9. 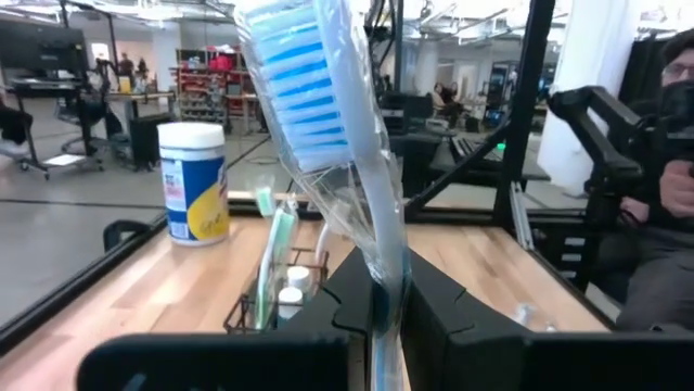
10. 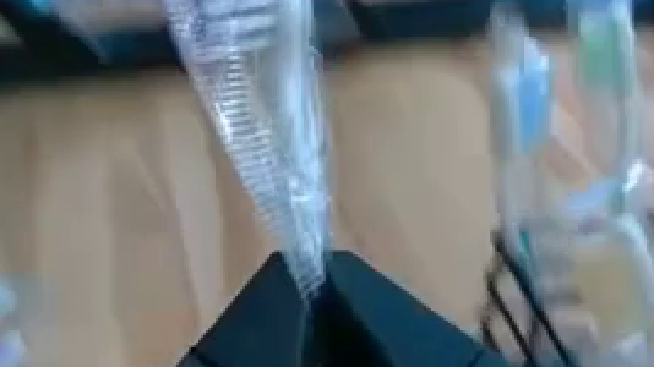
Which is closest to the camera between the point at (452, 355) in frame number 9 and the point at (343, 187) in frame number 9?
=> point at (452, 355) in frame number 9
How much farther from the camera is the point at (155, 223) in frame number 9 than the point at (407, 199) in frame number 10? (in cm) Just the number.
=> 16.5
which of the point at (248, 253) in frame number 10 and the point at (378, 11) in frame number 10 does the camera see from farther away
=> point at (378, 11) in frame number 10
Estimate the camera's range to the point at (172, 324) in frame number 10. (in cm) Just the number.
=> 41.0
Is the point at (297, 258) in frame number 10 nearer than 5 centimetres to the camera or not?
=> Nope.
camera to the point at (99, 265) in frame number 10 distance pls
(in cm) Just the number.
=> 44.3
